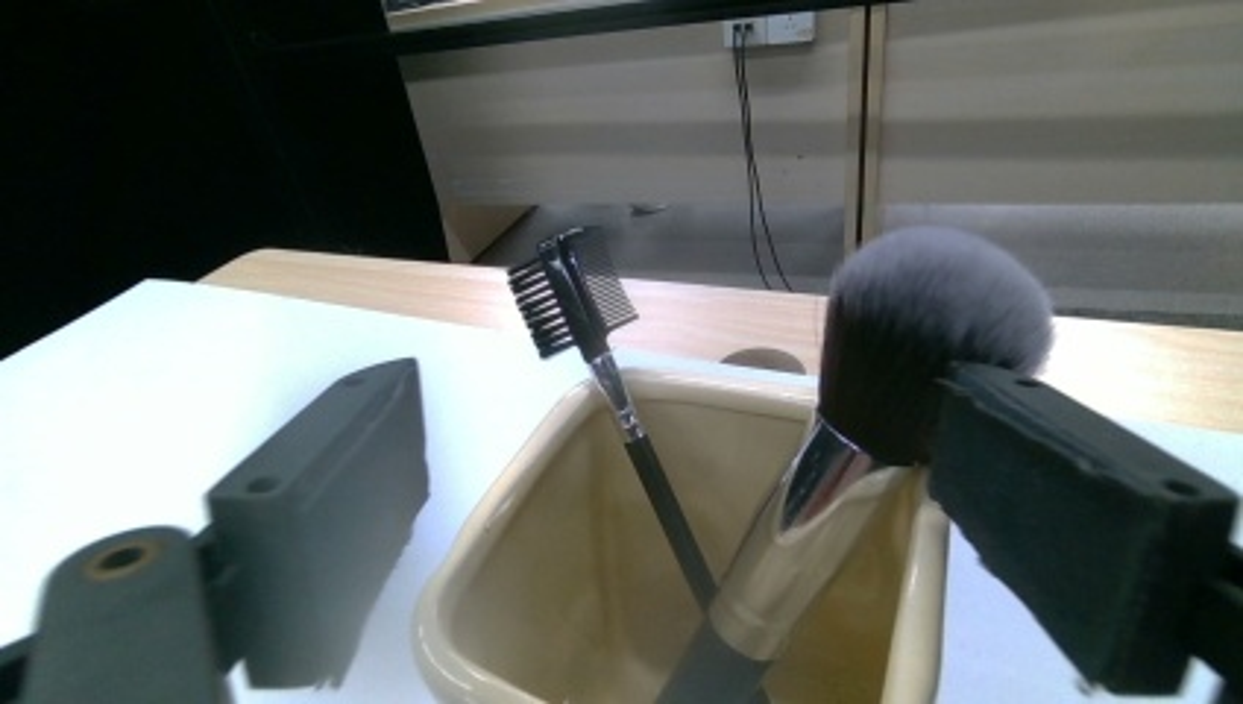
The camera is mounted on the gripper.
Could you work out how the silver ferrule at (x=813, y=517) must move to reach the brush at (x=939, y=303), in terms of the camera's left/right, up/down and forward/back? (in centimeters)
right: 1.4 cm; up: 3.8 cm; back: 2.0 cm
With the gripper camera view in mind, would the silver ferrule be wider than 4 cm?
nope
